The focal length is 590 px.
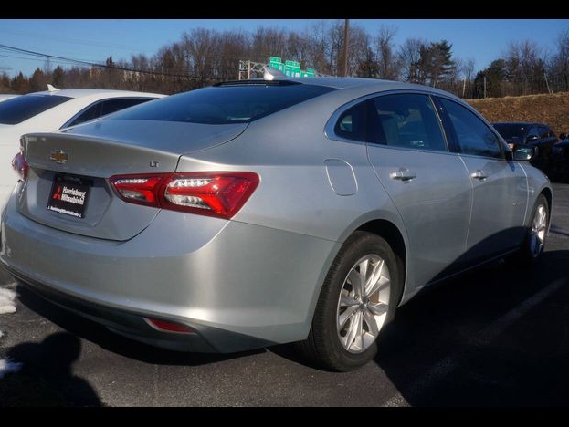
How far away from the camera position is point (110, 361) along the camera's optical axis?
3231 millimetres

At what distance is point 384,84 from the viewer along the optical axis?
12.7 feet

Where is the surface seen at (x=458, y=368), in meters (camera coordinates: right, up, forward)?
(1.00, -0.88, 3.35)

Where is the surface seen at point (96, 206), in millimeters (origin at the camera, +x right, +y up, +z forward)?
(-878, 32, 2744)

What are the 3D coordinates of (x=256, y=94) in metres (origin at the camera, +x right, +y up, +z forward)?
(-0.17, 0.73, 3.62)

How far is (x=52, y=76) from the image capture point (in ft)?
222

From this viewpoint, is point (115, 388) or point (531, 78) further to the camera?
point (531, 78)

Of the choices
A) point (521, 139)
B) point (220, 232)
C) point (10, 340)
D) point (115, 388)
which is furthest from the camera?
point (521, 139)

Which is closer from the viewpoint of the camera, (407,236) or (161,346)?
(161,346)

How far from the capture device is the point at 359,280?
3.25m

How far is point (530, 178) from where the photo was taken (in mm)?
5335

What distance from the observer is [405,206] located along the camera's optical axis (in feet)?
11.3

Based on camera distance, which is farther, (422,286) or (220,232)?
(422,286)

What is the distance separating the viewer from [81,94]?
20.3 ft

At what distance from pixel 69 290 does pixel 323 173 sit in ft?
4.37

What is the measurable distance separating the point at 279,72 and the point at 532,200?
2.70m

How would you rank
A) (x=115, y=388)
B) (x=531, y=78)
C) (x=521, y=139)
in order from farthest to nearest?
(x=531, y=78) > (x=521, y=139) > (x=115, y=388)

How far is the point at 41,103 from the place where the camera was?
5936mm

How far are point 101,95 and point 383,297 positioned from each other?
13.7ft

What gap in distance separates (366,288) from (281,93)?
1267 mm

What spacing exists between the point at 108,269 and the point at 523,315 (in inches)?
123

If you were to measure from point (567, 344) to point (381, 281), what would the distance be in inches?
54.4

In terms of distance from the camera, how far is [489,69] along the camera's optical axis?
212 feet
